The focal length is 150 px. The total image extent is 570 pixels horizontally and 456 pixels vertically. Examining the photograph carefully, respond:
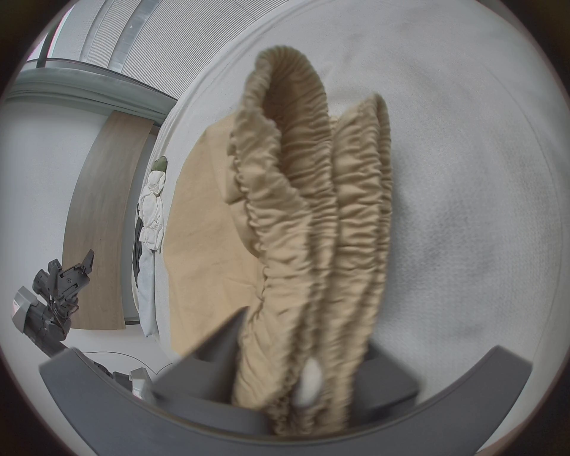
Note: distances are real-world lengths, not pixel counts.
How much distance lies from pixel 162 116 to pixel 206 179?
1.412 meters

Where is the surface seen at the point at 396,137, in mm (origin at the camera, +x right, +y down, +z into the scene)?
(60, -49, 63)

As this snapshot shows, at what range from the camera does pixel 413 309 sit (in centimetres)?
5.3

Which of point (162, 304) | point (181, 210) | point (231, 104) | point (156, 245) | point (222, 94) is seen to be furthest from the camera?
point (156, 245)

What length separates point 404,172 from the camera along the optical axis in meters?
0.061

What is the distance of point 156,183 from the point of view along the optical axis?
0.365m

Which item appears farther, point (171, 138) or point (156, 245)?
point (171, 138)

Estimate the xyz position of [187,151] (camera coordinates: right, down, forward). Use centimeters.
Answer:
(-20.6, -16.4, 27.3)

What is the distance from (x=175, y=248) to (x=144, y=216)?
343mm

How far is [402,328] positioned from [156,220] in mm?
480

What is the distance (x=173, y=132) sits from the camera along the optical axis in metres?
0.434

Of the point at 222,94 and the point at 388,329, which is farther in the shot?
the point at 222,94

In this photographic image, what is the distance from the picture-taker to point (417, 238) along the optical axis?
2.22 inches

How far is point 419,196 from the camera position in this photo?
2.23 inches

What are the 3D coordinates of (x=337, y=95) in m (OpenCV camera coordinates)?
(0.038, -0.095, 0.086)

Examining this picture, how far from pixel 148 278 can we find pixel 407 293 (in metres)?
0.575

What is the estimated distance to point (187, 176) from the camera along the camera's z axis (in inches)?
5.22

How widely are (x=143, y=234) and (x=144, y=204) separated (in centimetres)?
9.3

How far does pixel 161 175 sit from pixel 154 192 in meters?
0.064

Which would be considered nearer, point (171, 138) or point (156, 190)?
point (156, 190)

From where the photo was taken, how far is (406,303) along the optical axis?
0.056m

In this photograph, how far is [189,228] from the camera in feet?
0.468

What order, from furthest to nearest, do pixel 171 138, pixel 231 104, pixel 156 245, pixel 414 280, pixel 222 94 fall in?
1. pixel 171 138
2. pixel 156 245
3. pixel 222 94
4. pixel 231 104
5. pixel 414 280
